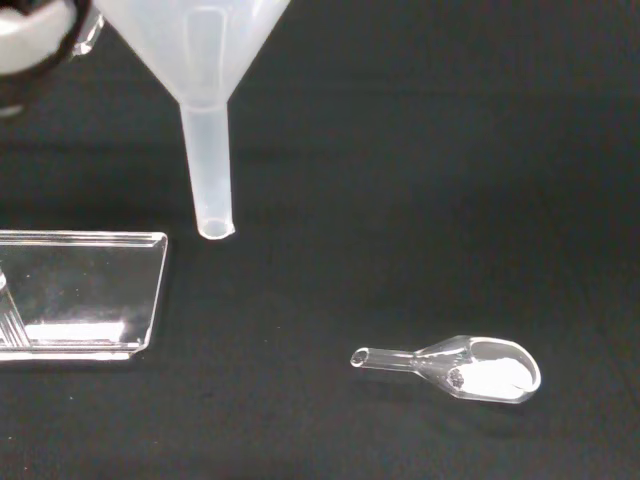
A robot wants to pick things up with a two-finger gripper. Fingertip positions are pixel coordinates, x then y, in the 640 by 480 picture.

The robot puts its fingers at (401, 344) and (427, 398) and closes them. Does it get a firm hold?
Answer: Yes

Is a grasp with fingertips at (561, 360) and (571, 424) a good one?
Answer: No

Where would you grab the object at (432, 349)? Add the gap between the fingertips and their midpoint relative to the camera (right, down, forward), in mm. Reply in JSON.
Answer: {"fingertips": [[442, 399], [443, 337]], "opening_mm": 43, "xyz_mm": [70, 74, 359]}

